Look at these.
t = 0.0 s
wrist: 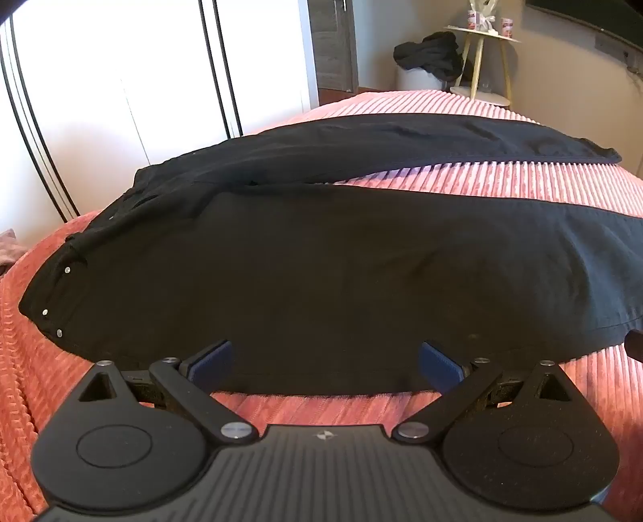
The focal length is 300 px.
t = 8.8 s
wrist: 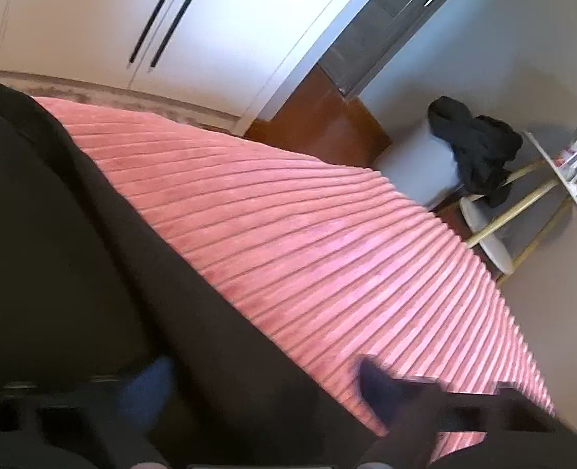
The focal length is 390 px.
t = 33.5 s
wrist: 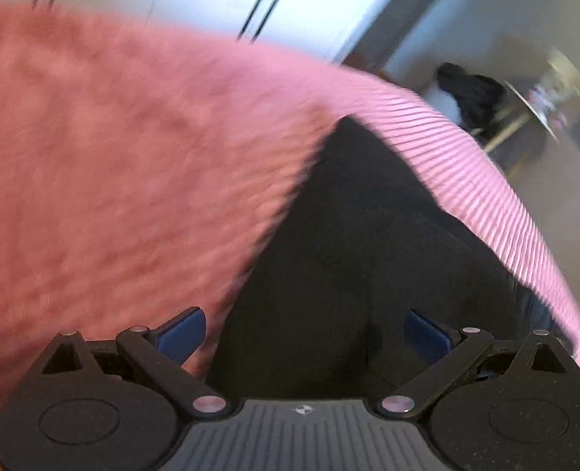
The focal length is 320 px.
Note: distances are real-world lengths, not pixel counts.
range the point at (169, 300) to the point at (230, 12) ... 48.1 inches
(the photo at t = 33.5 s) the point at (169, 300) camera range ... 6.5 inches
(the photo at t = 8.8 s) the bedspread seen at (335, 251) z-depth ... 10.5 inches
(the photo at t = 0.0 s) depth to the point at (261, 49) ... 43.4 inches
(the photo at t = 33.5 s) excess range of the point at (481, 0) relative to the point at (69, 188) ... 54.6 inches
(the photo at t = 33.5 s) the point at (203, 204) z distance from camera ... 8.3 inches
